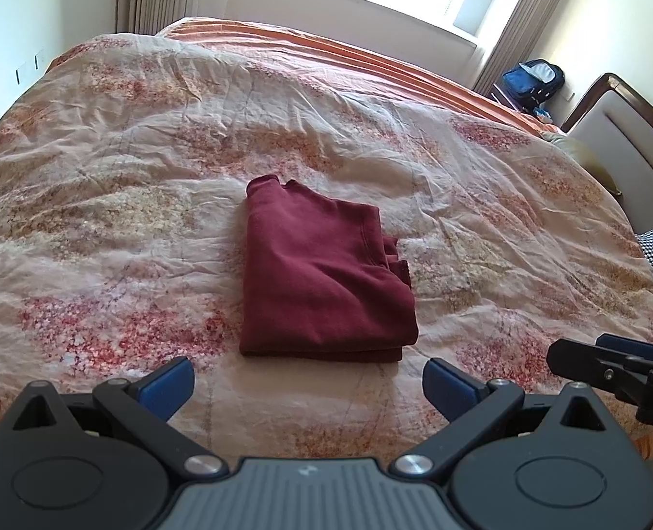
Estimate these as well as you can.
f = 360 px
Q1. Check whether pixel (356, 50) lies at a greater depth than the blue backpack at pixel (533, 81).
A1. no

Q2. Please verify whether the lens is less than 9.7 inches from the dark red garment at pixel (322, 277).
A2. no

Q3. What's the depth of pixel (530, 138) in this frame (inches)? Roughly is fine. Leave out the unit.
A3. 34

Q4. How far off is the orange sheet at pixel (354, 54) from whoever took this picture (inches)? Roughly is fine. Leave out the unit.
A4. 52

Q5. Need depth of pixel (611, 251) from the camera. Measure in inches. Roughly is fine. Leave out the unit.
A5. 29

